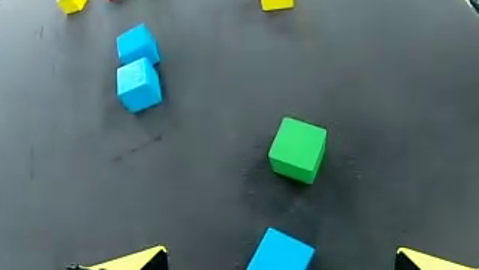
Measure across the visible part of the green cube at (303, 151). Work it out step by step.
Real size ≈ 3.3 cm
Edge pixels: (273, 141), (322, 158)
Apparent size = sqrt((322 - 273)^2 + (158 - 141)^2) = 52 px
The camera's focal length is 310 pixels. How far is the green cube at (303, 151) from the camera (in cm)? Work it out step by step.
Depth = focal length * real size / apparent size = 310 * 3.3 / 52 = 19.7 cm
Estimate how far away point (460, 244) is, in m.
0.19
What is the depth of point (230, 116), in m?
0.24
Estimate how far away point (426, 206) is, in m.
0.20
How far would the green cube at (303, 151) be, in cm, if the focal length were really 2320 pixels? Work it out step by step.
Depth = focal length * real size / apparent size = 2320 * 3.3 / 52 = 147.2 cm
